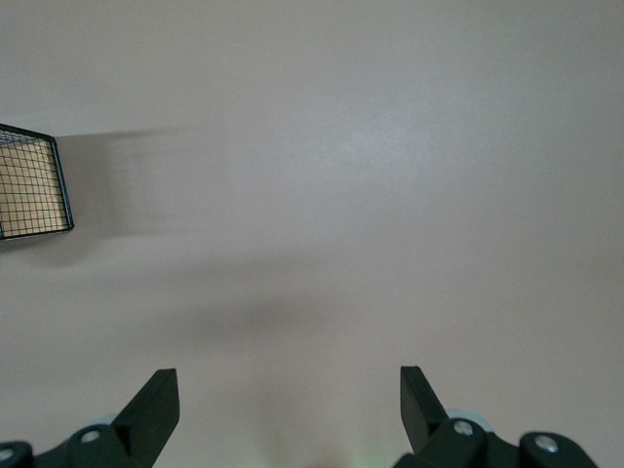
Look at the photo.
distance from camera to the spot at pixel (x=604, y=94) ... 0.611 m.
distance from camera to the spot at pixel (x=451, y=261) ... 0.646 m.
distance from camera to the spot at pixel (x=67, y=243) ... 0.646 m.
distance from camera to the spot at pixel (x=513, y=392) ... 0.672 m.
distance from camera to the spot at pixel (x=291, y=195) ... 0.635 m.
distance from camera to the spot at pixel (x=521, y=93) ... 0.613 m.
